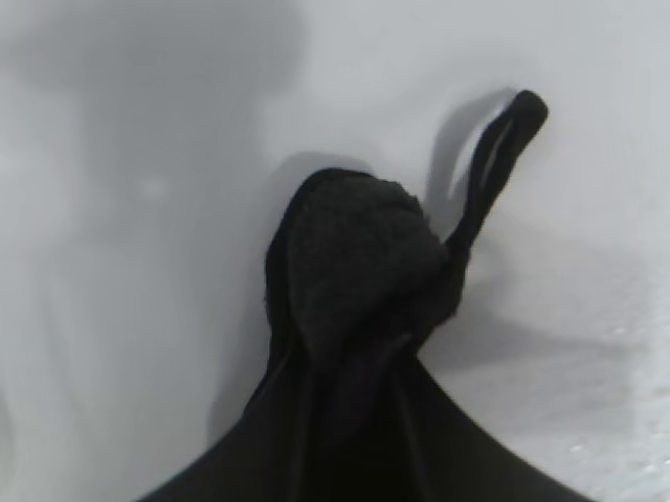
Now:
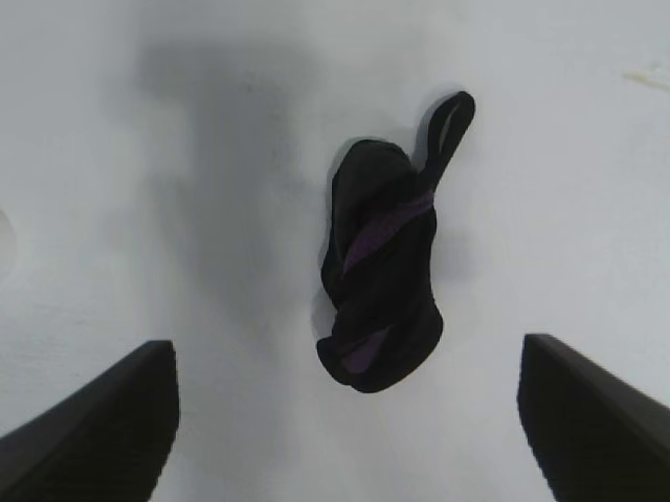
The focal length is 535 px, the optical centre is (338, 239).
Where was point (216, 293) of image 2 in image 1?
out of view
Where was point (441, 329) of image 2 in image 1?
out of view
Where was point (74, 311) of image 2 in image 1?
out of view
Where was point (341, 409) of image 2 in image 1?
out of view
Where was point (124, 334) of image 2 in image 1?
out of view
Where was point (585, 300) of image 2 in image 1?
out of view
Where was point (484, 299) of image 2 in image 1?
out of view
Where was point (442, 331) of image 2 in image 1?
out of view
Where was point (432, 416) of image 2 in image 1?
out of view
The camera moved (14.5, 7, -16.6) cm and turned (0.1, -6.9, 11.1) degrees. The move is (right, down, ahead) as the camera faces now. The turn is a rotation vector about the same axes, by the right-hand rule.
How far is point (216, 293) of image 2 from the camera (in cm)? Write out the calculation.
Same point in image 1: out of view, so can't triangulate
Depth by eye: about 28.8 cm
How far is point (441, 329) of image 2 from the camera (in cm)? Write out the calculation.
Same point in image 1: out of view, so can't triangulate
Depth by eye: about 23.9 cm
